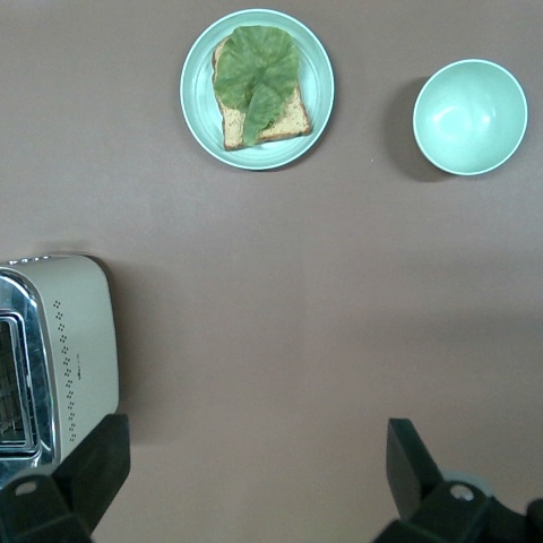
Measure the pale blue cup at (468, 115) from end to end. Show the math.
Physical size ≈ 13.4 cm
Endpoints: (431, 78), (509, 156)
Apparent size = √((509 - 431)² + (156 - 78)²) = 110 px
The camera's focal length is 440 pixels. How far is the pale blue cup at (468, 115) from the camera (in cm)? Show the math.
Depth = focal length × physical size / apparent size = 440 × 13.4 / 110 = 53.6 cm
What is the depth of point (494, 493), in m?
0.639
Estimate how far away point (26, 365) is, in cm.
47.2
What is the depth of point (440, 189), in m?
0.587
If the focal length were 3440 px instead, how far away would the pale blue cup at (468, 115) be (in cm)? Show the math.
Depth = focal length × physical size / apparent size = 3440 × 13.4 / 110 = 419.1 cm
